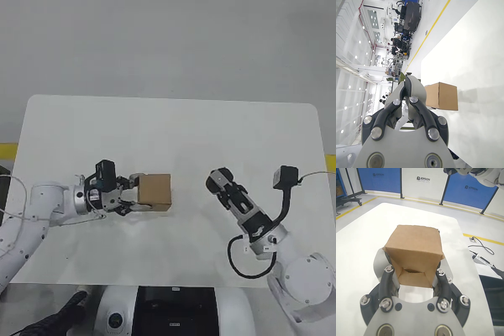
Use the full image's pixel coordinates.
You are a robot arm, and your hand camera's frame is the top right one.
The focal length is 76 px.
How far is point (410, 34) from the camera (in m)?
3.545
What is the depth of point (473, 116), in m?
0.251
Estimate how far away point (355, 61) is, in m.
4.890
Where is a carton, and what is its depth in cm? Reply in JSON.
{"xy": [444, 97], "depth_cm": 23.0}
